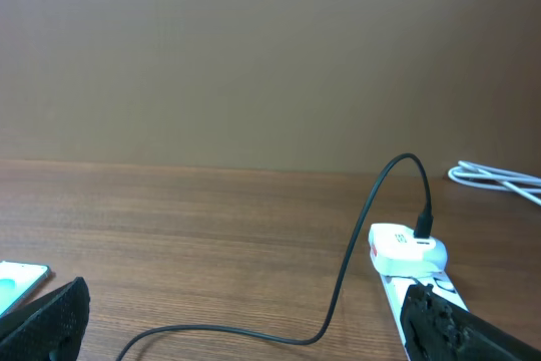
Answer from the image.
The phone at pixel (10,281) — how far ahead of the fingertips along the approach axis? Report lengths in centimeters. 19.8 cm or so.
Is the phone at pixel (10,281) left or right of the gripper, and by how much? Report lengths in centimeters. 25.7 cm to the left.
